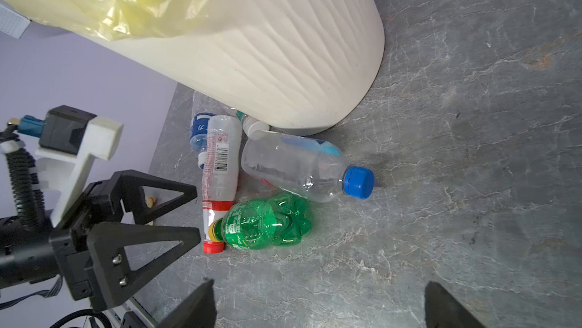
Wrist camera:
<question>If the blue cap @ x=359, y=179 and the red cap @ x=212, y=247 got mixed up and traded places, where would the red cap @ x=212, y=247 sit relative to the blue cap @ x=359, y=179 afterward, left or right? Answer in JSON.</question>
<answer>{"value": "right"}</answer>
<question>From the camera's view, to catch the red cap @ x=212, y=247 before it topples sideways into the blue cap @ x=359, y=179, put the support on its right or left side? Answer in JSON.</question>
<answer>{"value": "right"}</answer>
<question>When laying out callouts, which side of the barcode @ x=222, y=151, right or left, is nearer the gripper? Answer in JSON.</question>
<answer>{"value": "right"}</answer>
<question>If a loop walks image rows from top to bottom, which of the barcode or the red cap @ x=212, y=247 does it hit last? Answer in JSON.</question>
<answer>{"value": "the red cap"}</answer>
